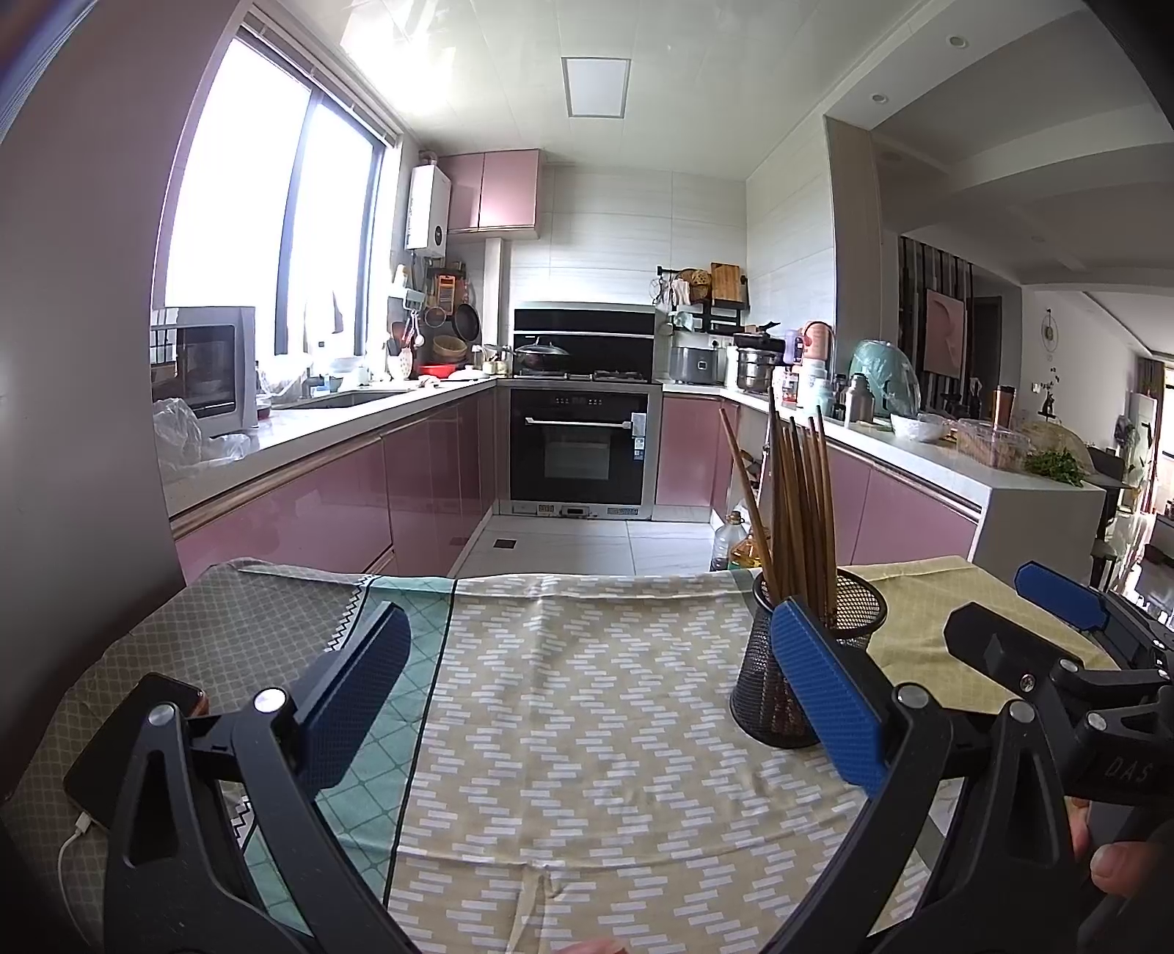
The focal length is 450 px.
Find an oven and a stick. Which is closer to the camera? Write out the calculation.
Oven: pixel (585, 442), depth: about 245.1 cm
Stick: pixel (772, 591), depth: about 25.8 cm
Depths: 25.8 < 245.1
Answer: stick
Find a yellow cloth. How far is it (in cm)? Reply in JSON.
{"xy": [923, 591], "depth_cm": 39.3}
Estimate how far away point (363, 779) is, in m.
0.188
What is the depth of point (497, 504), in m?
2.547
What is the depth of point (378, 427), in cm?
103.0
